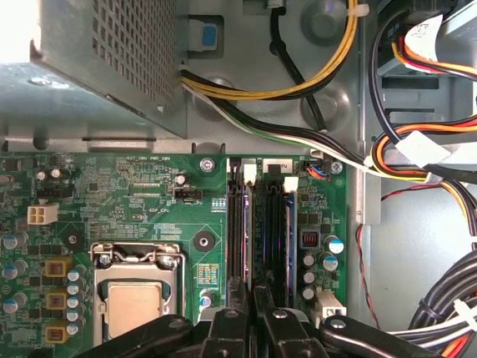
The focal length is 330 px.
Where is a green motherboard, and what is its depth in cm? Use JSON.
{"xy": [129, 199], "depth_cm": 18.8}
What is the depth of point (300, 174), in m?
0.186
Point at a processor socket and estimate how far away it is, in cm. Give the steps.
Pixel: (133, 300)
Edge pixels: (93, 294), (183, 290)
Size in the image = √((183 − 93)² + (294 − 290)²) = 90 px
Actual size ≈ 4.9 cm
Depth = focal length × actual size / size in the image = 330 × 4.9 / 90 = 18.0 cm
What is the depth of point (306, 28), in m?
0.197
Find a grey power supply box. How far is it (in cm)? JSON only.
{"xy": [103, 41], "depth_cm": 7.0}
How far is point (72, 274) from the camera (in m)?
0.178
